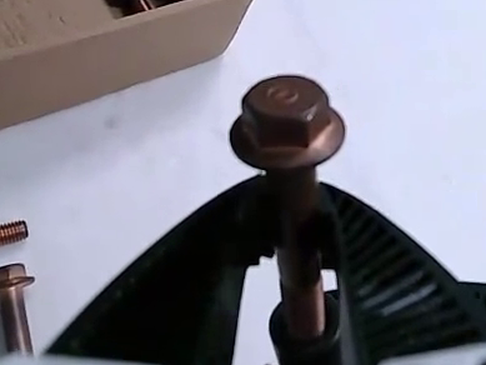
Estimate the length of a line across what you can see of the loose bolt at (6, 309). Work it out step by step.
Real size ≈ 3.5 cm
Edge pixels: (6, 351), (8, 264)
Apparent size = √((8 - 6)² + (351 - 264)²) = 87 px
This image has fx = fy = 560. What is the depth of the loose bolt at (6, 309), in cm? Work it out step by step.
Depth = focal length × real size / apparent size = 560 × 3.5 / 87 = 22.5 cm
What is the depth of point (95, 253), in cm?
27.1
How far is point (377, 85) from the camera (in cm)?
39.7
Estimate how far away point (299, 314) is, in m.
0.128
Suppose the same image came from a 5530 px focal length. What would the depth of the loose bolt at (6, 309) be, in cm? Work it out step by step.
Depth = focal length × real size / apparent size = 5530 × 3.5 / 87 = 222.5 cm
